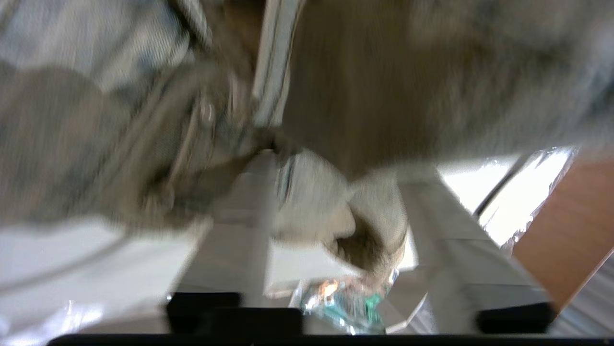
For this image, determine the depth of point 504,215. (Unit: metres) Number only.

0.466

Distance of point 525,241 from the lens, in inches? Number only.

22.2

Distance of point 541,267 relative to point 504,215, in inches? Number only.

6.6

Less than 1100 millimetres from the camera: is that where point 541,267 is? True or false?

true

